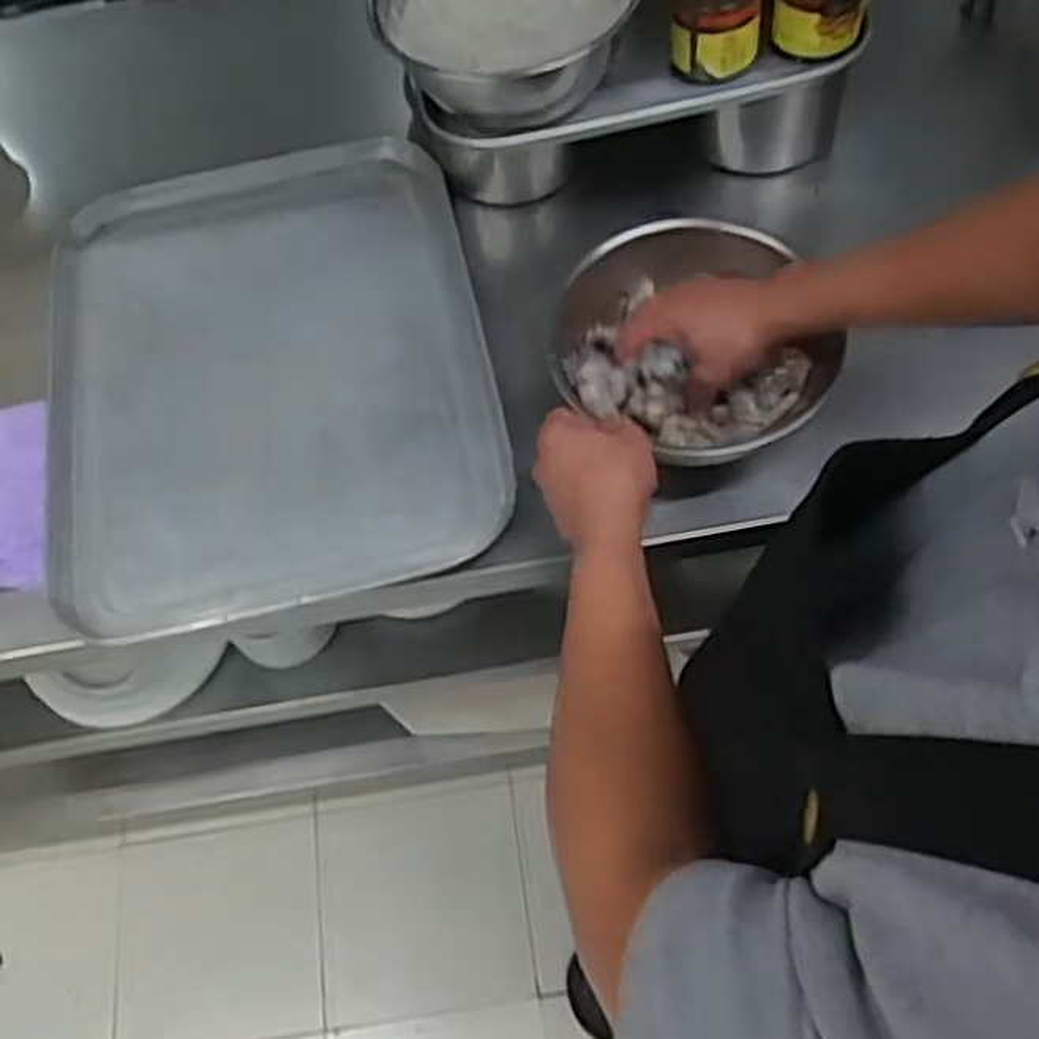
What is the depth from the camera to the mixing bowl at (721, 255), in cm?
75.2
